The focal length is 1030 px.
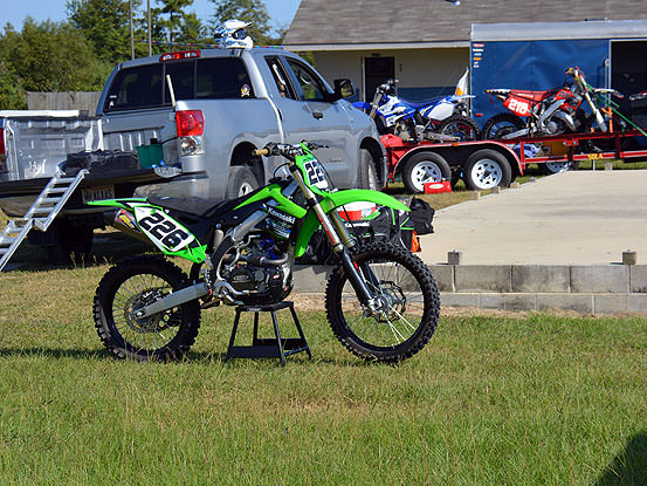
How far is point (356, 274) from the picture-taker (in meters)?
6.14

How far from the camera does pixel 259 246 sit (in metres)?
6.38

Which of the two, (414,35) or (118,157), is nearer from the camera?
(118,157)

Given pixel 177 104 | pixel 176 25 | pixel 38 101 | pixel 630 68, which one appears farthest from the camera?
pixel 176 25

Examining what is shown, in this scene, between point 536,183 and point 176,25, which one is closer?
point 536,183

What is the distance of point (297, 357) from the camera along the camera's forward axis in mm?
6516

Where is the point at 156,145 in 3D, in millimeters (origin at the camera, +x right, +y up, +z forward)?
(-1637, 951, 10147)

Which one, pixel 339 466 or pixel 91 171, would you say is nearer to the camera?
pixel 339 466

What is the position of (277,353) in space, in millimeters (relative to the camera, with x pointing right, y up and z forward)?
(-275, -663, 6216)

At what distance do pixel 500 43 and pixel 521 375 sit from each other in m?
16.3

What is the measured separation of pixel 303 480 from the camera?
165 inches

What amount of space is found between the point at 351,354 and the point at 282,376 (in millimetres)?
715

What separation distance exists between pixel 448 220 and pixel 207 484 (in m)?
7.97

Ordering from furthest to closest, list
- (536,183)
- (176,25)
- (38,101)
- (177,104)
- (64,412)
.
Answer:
(176,25) → (38,101) → (536,183) → (177,104) → (64,412)

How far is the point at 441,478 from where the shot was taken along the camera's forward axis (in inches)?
162

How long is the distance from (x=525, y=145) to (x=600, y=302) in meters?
10.9

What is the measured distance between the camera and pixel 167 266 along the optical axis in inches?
258

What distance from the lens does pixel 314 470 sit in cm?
431

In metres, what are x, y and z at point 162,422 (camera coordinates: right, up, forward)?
(-0.79, -0.88, 5.07)

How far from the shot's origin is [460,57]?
3124 centimetres

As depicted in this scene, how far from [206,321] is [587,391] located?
132 inches

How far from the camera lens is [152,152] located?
1019cm

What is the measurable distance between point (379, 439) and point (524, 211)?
8.14 m
